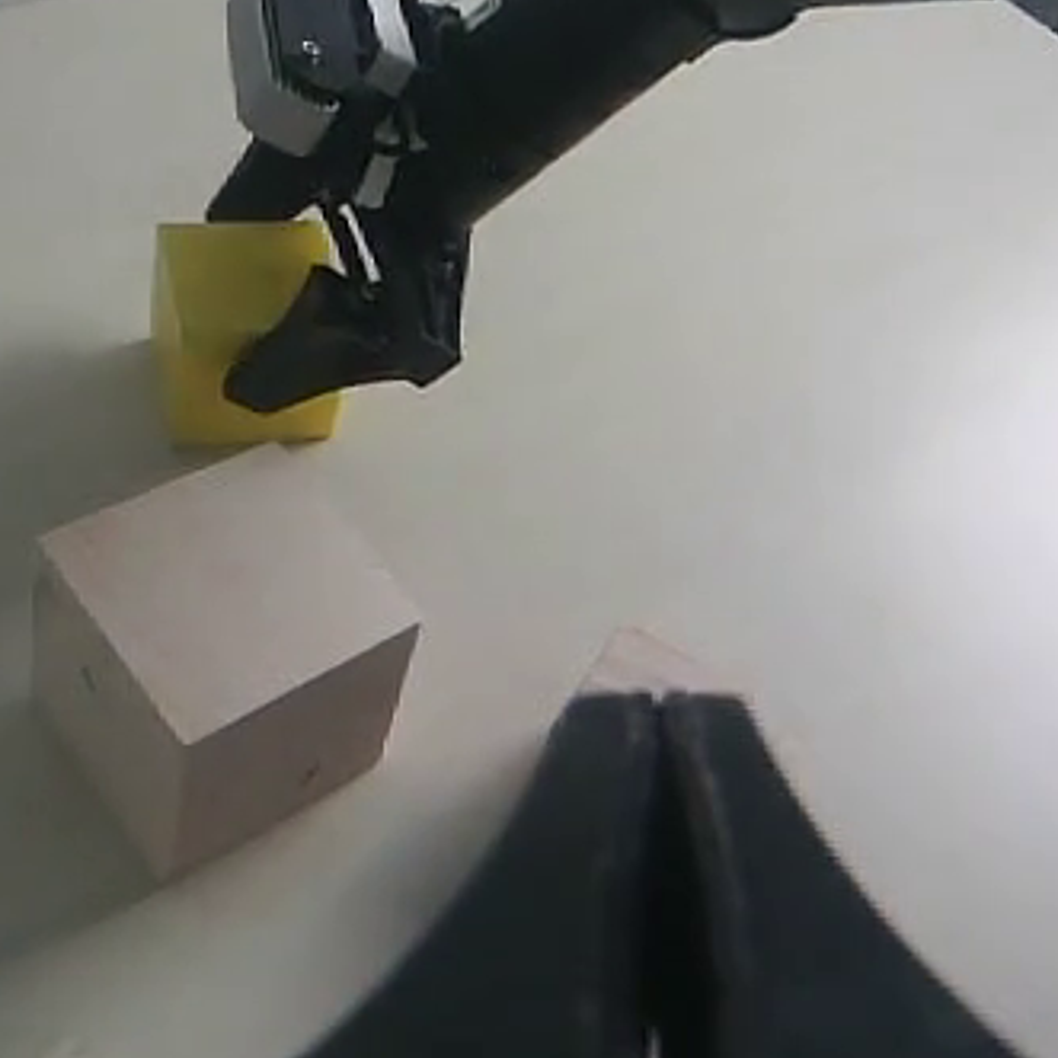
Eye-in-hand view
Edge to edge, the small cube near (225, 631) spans 4.2 inches.
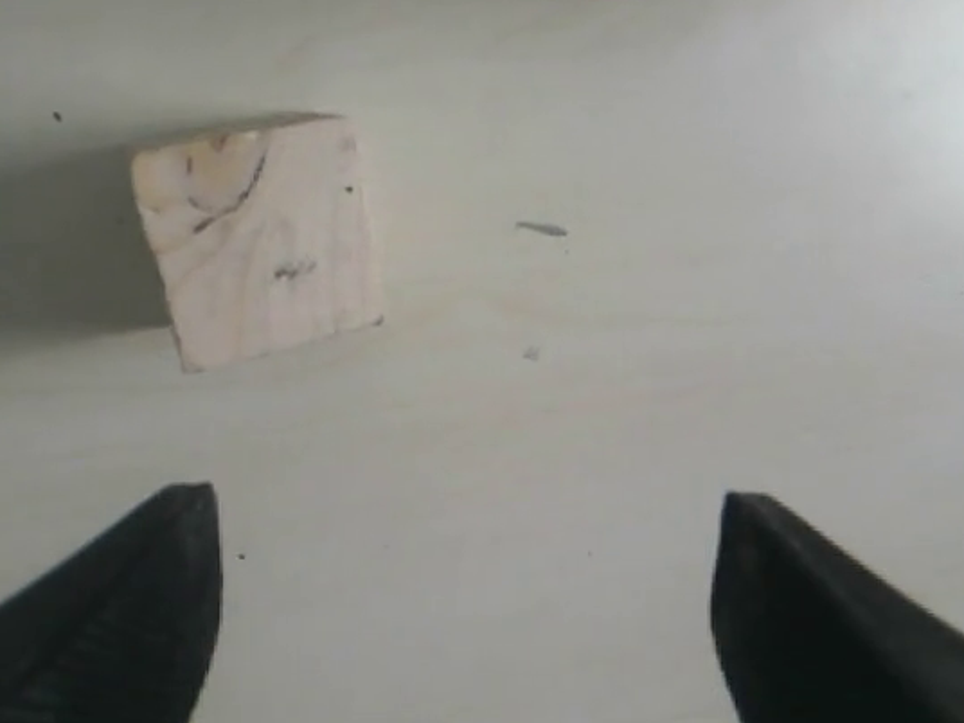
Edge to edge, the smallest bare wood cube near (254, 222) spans 1.5 inches.
